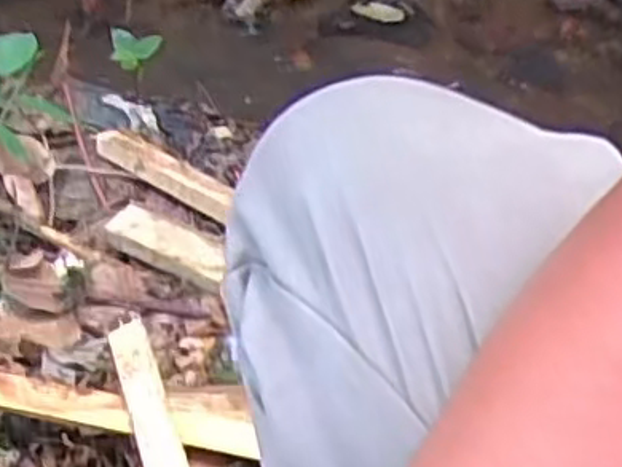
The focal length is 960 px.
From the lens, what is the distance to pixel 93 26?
2.103m

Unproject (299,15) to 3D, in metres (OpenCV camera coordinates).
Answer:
(-0.026, -0.474, 2.109)

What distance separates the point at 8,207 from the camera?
129.2cm

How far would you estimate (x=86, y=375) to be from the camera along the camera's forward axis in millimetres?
1047

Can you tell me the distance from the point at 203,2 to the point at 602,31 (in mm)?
841

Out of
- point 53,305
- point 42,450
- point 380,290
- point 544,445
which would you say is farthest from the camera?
point 53,305

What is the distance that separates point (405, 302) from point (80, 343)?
82.7cm

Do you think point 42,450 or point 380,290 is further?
point 42,450

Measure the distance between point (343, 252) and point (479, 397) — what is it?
0.265 feet

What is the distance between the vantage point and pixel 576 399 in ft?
0.806

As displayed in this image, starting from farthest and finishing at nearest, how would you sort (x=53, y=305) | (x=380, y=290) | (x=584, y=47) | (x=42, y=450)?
1. (x=584, y=47)
2. (x=53, y=305)
3. (x=42, y=450)
4. (x=380, y=290)

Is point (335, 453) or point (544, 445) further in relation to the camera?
point (335, 453)

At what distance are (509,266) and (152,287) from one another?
2.911 feet

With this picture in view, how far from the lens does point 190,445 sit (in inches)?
37.12

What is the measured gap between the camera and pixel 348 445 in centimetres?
32.9

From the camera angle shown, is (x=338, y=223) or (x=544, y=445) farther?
(x=338, y=223)

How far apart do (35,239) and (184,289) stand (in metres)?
0.223

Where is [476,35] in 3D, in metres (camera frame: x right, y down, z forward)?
(0.354, -0.423, 2.076)

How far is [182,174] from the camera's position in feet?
4.314

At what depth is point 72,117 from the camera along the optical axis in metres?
1.350

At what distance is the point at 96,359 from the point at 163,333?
0.319ft

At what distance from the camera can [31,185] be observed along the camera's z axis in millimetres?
1305

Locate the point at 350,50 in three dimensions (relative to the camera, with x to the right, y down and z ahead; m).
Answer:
(0.084, -0.391, 2.069)
